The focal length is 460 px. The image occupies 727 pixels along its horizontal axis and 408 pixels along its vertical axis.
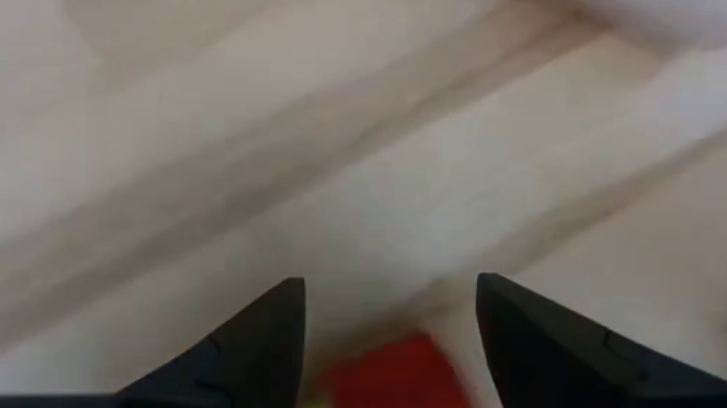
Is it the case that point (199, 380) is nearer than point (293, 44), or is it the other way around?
point (199, 380)

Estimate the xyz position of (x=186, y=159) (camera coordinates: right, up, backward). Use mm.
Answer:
(-45, 11, -117)

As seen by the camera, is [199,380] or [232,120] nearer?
[199,380]

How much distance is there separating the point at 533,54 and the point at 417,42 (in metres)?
0.034

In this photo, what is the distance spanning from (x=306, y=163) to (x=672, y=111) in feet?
0.359

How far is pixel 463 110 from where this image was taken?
0.428 ft

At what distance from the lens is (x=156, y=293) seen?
11.2 cm

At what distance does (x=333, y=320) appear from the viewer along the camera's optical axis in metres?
0.119

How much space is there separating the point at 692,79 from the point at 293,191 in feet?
0.407

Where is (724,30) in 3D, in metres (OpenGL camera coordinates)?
(0.094, 0.045, -0.125)

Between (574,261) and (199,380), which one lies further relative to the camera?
(574,261)

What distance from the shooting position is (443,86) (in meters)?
0.130

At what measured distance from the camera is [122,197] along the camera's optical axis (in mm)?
113

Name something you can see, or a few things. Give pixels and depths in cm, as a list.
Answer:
- small red block (399, 391): 10.2 cm

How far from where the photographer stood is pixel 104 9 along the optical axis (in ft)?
0.384

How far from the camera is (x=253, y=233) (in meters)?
0.118

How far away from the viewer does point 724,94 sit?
145mm

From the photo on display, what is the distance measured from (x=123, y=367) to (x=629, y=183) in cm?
14.5
